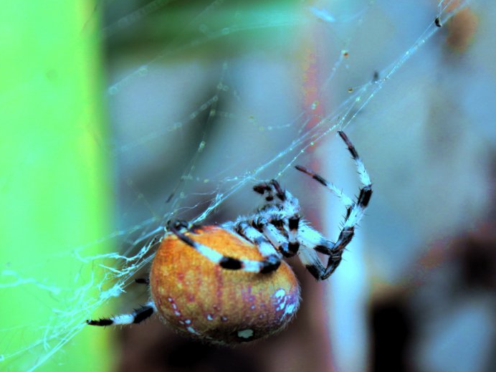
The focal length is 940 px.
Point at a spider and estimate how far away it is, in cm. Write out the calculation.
Location: (243, 266)
Opposite edges: (92, 325), (370, 193)
Size in pixels = √((370 − 92)² + (325 − 193)²) = 308 px
Actual size ≈ 2.6 cm
Depth = focal length × actual size ÷ size in pixels = 940 × 2.6 ÷ 308 = 7.9 cm
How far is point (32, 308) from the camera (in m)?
0.11
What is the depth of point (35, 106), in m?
0.11
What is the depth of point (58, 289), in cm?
10.8
